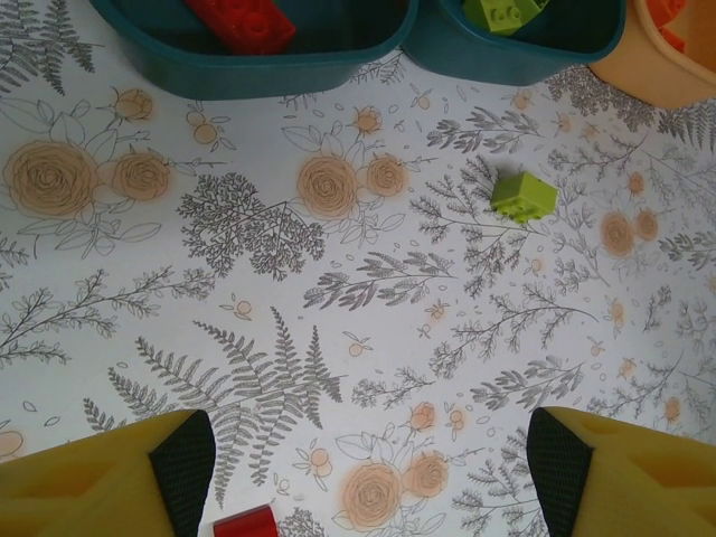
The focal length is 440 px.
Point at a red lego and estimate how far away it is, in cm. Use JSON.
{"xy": [252, 27], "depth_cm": 24.2}
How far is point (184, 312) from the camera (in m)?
0.237
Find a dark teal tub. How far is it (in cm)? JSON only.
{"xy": [341, 34], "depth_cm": 28.2}
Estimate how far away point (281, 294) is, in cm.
25.8
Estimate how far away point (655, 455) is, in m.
0.069
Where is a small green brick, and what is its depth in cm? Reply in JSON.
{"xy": [523, 198], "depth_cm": 29.5}
